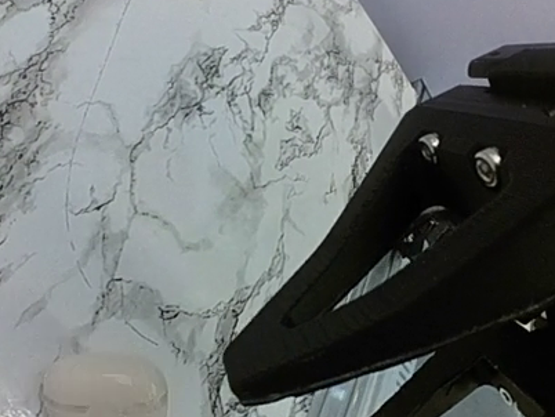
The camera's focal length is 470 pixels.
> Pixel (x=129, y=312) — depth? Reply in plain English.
Somewhere near 23.1 cm.
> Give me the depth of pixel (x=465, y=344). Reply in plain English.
About 12.7 cm from the camera.
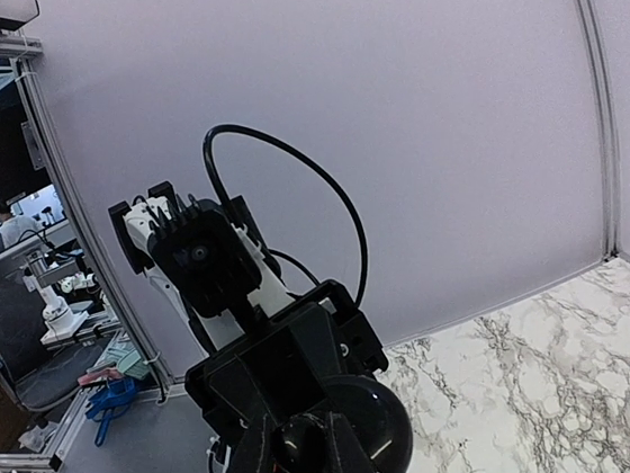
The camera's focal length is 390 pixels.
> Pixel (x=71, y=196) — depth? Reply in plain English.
Somewhere near 60.3 cm.
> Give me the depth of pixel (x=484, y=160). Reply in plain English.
About 64.4 cm from the camera.
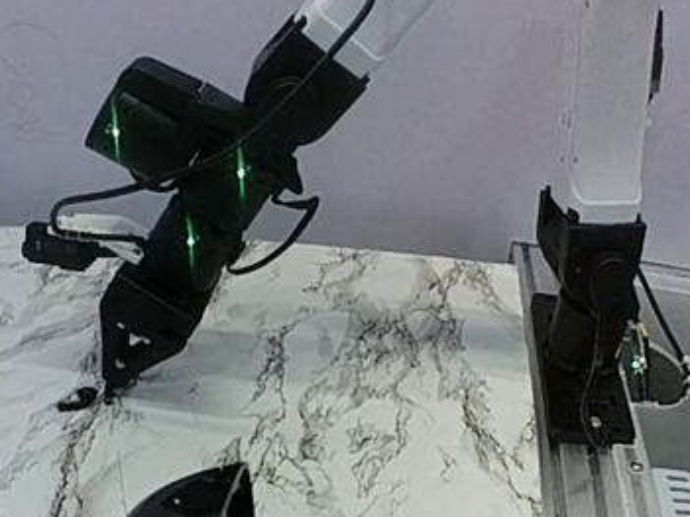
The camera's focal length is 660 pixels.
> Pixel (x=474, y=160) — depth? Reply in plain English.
Somewhere near 69.5 cm.
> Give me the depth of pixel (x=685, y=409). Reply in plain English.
About 49.2 cm from the camera.
